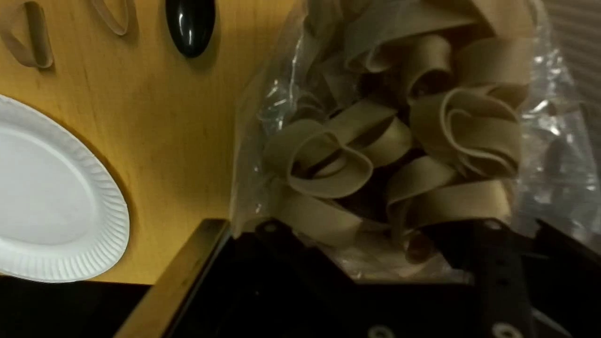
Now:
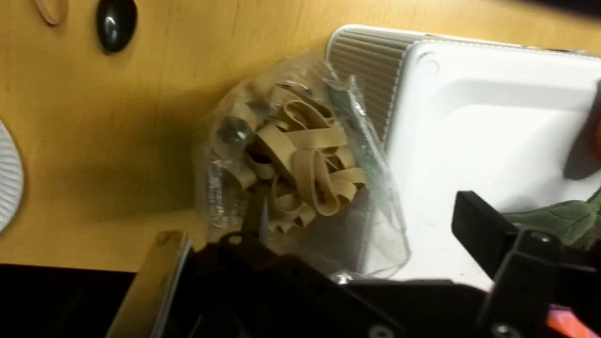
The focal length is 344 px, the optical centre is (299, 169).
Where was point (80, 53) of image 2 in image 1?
[154, 61]
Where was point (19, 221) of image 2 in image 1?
[135, 245]
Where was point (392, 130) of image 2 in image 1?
out of view
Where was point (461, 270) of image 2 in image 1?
out of view
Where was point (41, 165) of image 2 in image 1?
[142, 190]
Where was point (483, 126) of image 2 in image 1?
out of view
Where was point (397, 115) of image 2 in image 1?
out of view
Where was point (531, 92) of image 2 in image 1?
out of view
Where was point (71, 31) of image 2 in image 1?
[139, 35]
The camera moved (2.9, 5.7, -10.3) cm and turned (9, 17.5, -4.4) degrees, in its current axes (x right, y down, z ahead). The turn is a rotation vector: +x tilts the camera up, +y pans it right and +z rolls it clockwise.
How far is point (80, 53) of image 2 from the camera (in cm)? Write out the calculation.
Match in image 1: (154, 61)
Lens distortion: small
Without the rotation = (154, 61) rotated by (-9, -17.5, 4.4) degrees = (26, 86)
Parallax in x = 26 - 80 = -54 px
Pixels from centre = 26 - 299 = -273 px
Depth = (focal length * move right - pixels from centre * move ahead) / parallax = (344 * 2.9 - (-273) * (-10.3)) / (-54) = (997.6 - 2811.9) / (-54) = -1814.3 / (-54) = 33.6 cm
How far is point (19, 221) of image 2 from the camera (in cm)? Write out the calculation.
Match in image 1: (135, 245)
Lens distortion: small
Without the rotation = (135, 245) rotated by (-9, -17.5, 4.4) degrees = (-47, 310)
Parallax in y = 310 - 221 = 89 px
Pixels from centre = 310 - 169 = 141 px
Depth = (focal length * move down - pixels from centre * move ahead) / parallax = (344 * 5.7 - 141 * (-10.3)) / 89 = (1960.8 - (-1452.3)) / 89 = 3413.1 / 89 = 38.3 cm
